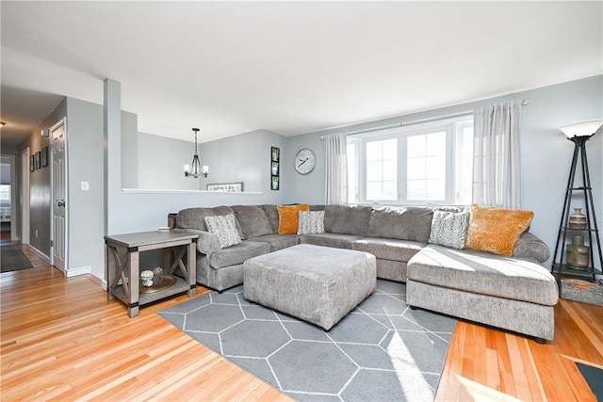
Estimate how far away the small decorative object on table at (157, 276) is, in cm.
255.1
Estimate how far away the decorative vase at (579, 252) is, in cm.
252.5
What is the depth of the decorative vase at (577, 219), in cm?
250.4
